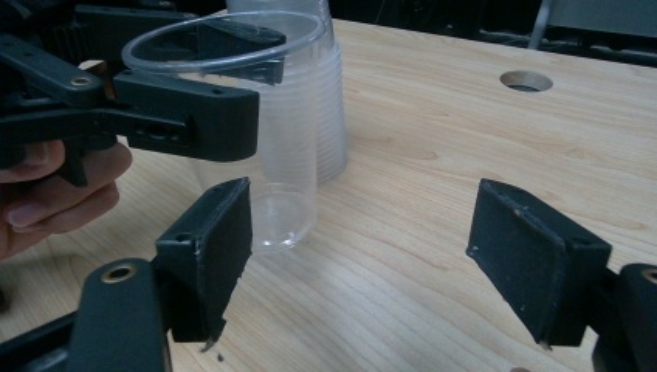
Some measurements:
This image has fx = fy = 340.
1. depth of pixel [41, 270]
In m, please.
0.216 m
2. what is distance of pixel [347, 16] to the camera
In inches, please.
59.7 in
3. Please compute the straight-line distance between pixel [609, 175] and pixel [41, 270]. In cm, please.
39.3 cm
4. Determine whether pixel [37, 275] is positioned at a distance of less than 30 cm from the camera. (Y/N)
Y
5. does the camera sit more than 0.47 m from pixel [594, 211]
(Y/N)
N
